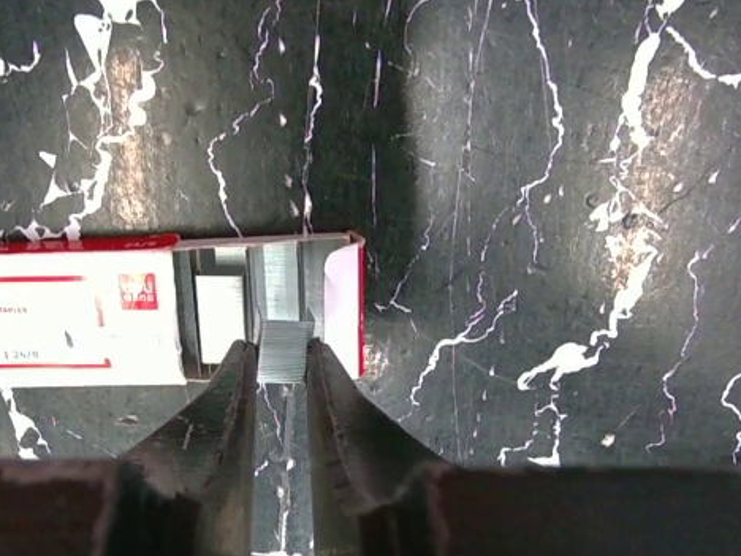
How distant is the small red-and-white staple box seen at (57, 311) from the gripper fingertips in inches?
2.5 in
